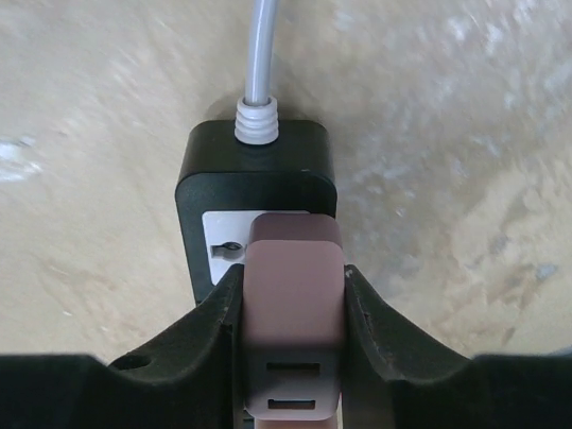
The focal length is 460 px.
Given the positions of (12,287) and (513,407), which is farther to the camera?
(12,287)

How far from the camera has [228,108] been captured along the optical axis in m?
0.164

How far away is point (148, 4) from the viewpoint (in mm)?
145

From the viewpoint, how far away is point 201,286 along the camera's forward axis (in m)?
0.156

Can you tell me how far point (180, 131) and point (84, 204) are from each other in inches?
2.18

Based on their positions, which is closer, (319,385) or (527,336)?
(319,385)

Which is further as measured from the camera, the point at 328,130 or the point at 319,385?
the point at 328,130

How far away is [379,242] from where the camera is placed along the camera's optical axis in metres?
0.196

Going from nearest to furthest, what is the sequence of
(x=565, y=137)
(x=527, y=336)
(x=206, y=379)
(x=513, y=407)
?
1. (x=513, y=407)
2. (x=206, y=379)
3. (x=565, y=137)
4. (x=527, y=336)

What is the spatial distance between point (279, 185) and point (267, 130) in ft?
0.062

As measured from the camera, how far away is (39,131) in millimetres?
172

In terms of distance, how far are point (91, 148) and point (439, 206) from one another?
13.7 centimetres

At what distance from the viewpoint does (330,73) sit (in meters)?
0.155

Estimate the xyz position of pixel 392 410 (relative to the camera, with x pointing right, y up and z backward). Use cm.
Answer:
(1.2, -2.2, -5.1)

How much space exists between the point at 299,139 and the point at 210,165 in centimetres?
3.0

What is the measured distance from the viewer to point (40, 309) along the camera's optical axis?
0.228 m

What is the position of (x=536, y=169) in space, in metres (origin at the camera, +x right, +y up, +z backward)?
(0.095, 0.017, -0.172)

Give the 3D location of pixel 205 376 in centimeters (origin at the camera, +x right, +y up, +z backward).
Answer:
(-1.2, -2.4, -6.9)

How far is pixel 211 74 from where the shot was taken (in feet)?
0.516

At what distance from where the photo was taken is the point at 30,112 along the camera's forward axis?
0.550 feet

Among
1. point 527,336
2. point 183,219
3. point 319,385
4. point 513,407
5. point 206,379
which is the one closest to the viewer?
point 513,407

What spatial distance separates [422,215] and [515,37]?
0.238 ft

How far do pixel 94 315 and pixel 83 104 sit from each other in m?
0.112
